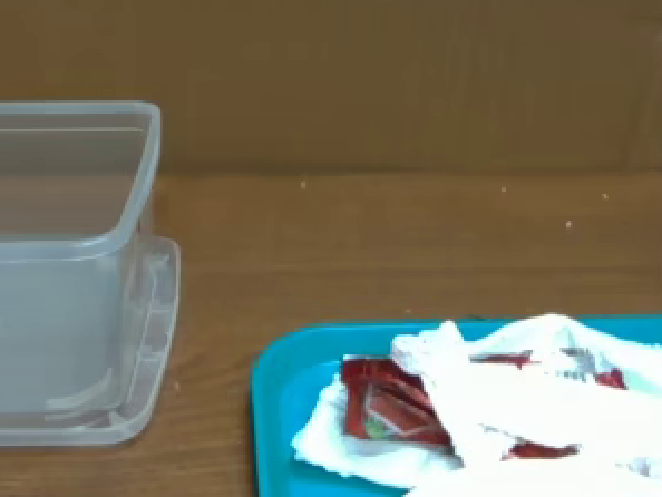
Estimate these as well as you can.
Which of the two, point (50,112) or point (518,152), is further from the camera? That would be point (518,152).
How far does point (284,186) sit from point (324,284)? Roughly 6.0 inches.
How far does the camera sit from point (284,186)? 23.4 inches.
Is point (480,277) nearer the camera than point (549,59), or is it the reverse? Point (480,277), I think.
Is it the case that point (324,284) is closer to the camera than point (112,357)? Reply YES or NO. NO.
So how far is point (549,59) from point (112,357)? Approximately 16.8 inches.
